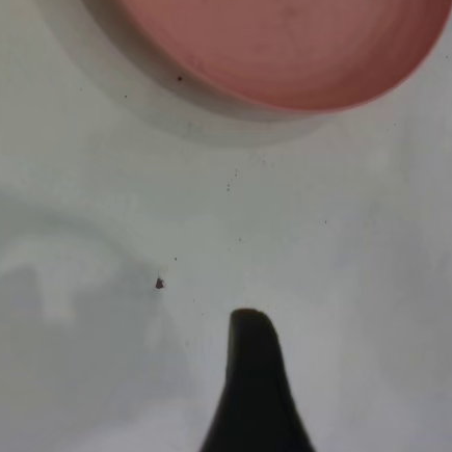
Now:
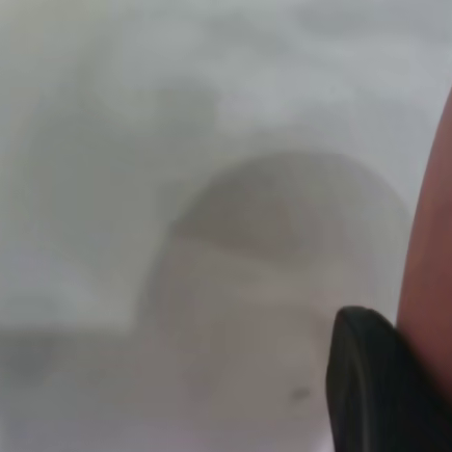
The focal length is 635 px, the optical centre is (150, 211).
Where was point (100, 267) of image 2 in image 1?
out of view
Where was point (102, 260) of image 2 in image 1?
out of view
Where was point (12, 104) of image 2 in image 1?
out of view
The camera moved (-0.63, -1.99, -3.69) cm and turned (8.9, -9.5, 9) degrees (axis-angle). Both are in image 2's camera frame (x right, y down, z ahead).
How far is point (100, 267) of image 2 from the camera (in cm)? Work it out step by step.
Match in image 1: out of view, so can't triangulate
Depth ≈ 29.2 cm
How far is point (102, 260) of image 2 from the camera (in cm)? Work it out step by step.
Match in image 1: out of view, so can't triangulate
Depth ≈ 29.3 cm
